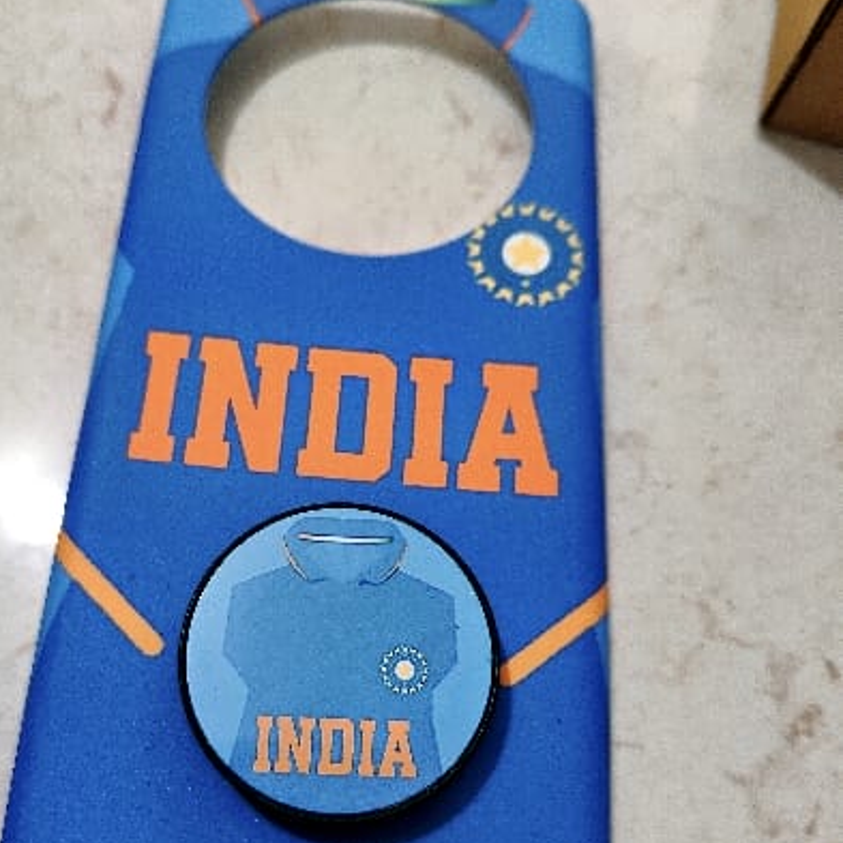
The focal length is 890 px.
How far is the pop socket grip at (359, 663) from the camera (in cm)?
11.7
